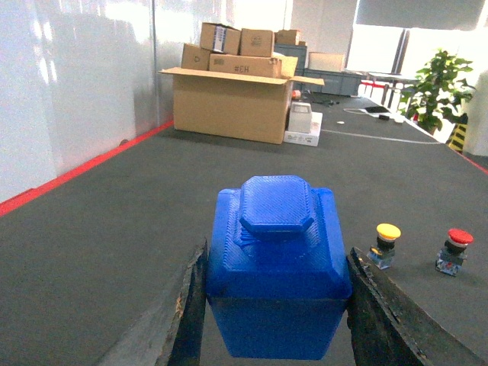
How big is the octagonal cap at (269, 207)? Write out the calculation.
Real size ≈ 2.0 cm
Edges: (240, 208), (311, 206)
Size in pixels = √((311 - 240)² + (208 - 206)²) = 71 px
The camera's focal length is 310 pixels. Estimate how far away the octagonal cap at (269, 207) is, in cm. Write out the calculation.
Distance from the camera = focal length · real size / size in pixels = 310 · 2.0 / 71 = 8.7 cm
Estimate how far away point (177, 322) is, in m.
0.07
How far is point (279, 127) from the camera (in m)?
1.21
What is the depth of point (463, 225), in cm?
74.4
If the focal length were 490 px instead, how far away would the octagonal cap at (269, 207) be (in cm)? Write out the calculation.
Distance from the camera = focal length · real size / size in pixels = 490 · 2.0 / 71 = 13.8 cm
